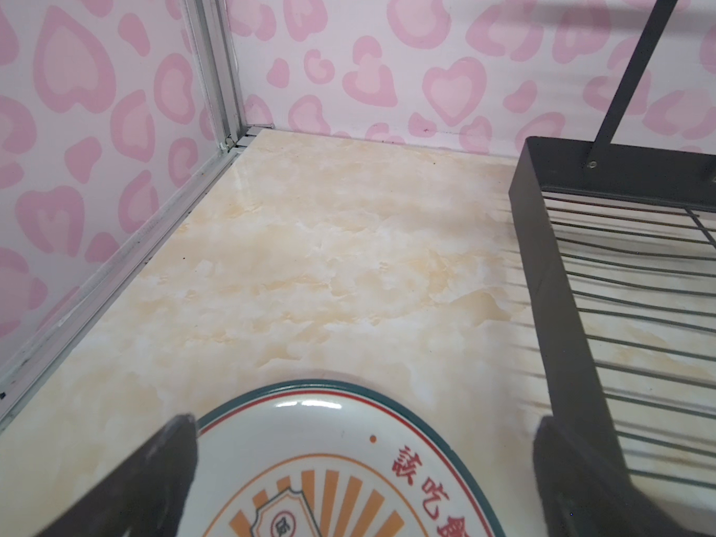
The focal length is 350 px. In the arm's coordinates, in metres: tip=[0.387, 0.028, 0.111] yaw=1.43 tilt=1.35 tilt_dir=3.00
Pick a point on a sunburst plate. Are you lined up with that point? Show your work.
Sunburst plate: at (333, 466)
Going straight down, the gripper lands at: (353, 536)
Error right in the image ≈ -0.011 m
Error up in the image ≈ 0.027 m
Image right, in the arm's axes = (cos(yaw), sin(yaw)) = (cos(1.43), sin(1.43)) = (0.140, 0.990)
Image up, in the arm's axes = (-sin(yaw), cos(yaw)) = (-0.990, 0.140)
Move = error right * image right + error up * image up = -0.011 * (0.140, 0.990) + 0.027 * (-0.990, 0.140) = (-0.028, -0.007) m
Goal = tip + move = (0.387, 0.028) + (-0.028, -0.007) = (0.359, 0.021) m
Length of the move = sqrt((-0.028)^2 + (-0.007)^2) = 0.029 m
Lined up (within 0.02 m)? 0.029 >= 0.02, so no
